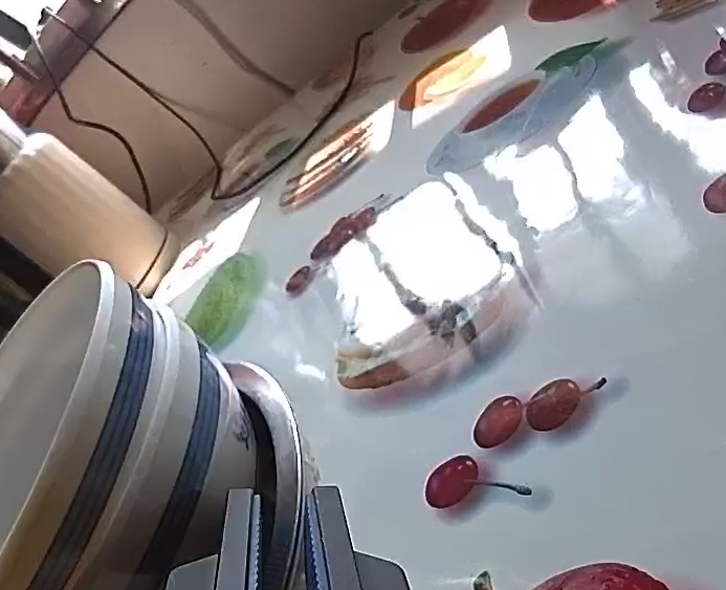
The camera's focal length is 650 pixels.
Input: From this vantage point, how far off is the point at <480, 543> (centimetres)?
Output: 18.3 cm
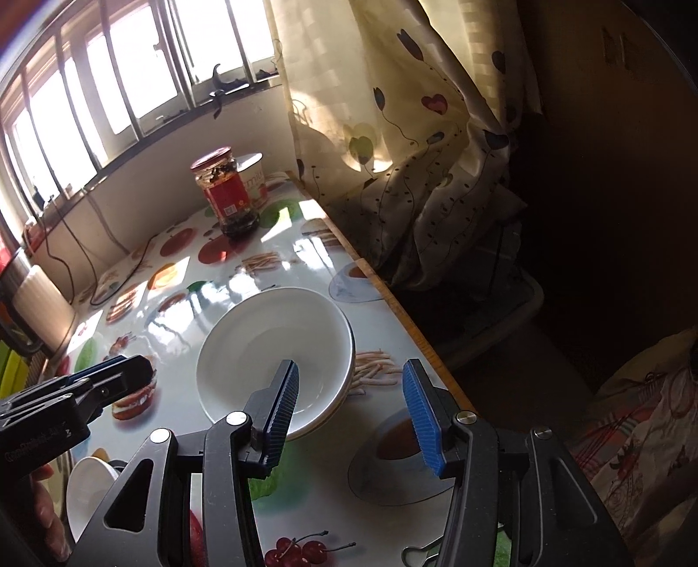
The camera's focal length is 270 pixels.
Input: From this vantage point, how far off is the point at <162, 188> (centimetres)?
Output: 47.4 cm
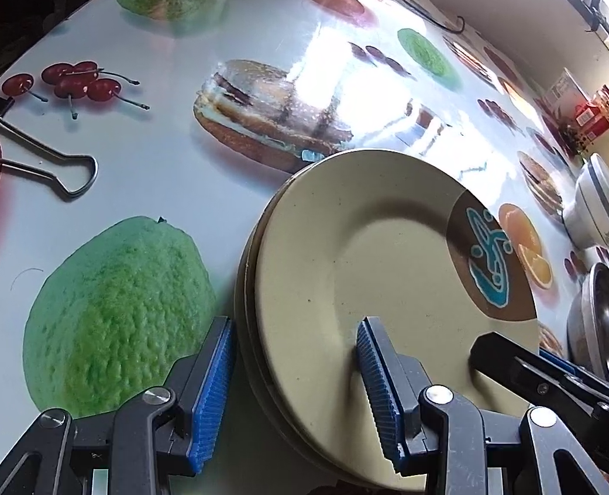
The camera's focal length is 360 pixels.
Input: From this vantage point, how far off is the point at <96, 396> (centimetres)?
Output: 10.0 cm
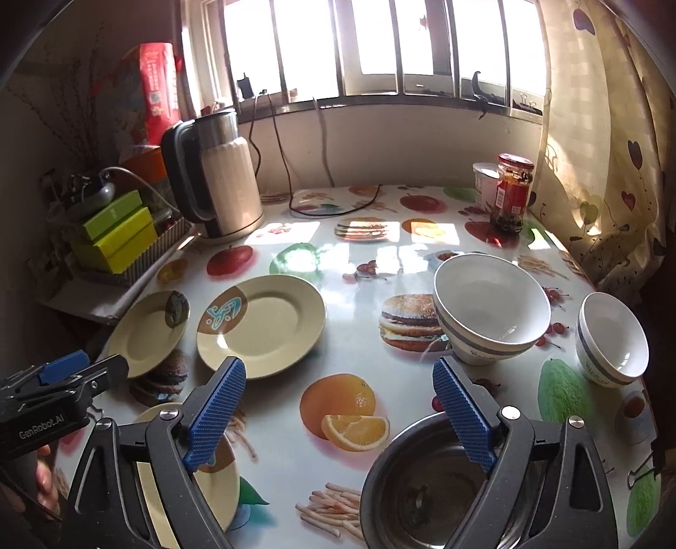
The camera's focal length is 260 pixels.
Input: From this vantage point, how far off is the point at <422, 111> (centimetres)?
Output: 48.2 cm
